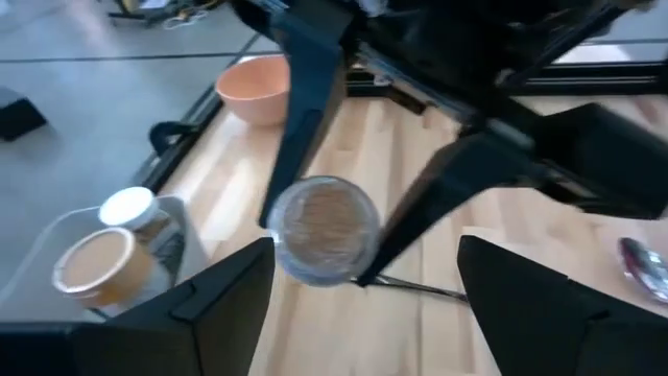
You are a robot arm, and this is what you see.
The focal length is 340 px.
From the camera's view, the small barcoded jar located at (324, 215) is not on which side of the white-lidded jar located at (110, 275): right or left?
left
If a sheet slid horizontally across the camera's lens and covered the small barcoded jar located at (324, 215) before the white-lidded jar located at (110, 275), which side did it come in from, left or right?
right
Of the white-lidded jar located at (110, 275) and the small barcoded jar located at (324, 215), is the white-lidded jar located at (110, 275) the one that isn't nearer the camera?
yes
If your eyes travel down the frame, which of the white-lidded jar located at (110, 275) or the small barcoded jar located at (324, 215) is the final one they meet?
the white-lidded jar
